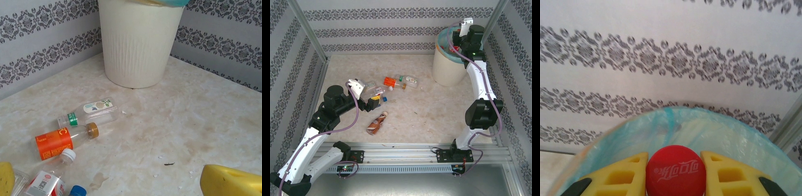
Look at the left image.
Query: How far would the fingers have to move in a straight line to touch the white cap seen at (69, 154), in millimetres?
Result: The gap is 340 mm.
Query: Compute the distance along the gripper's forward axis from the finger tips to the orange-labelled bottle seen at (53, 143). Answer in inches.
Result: Around 10.7 in forward.
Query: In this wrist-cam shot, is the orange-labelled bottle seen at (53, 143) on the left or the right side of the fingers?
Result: Left for the orange-labelled bottle seen at (53, 143).
